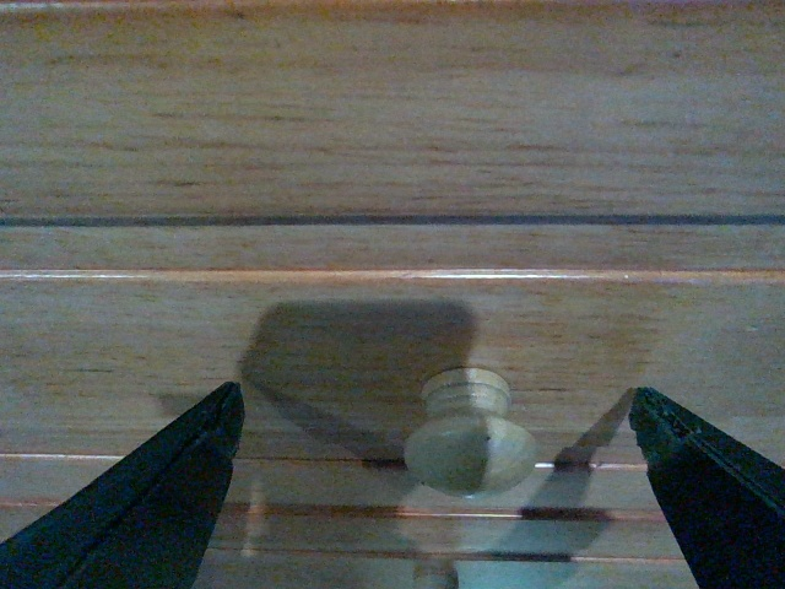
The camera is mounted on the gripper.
Is the round wooden knob at pixel (470, 437) positioned less than 3 cm from the arm's fingertips?
Answer:
yes
